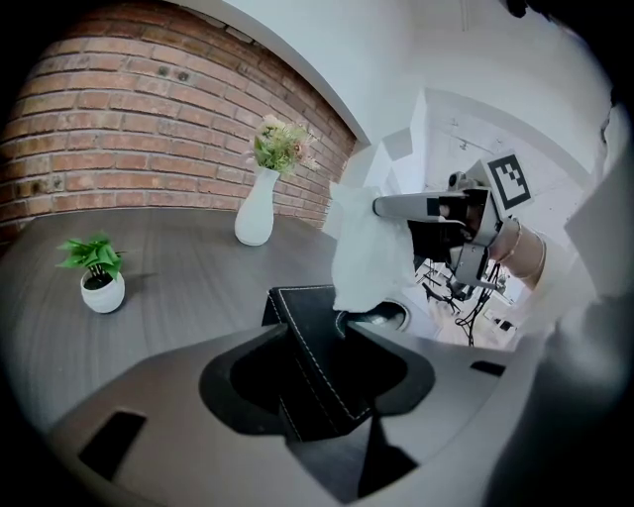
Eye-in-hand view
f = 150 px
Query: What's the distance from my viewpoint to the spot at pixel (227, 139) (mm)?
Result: 408mm.
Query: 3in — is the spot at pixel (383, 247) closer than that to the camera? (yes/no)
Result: No
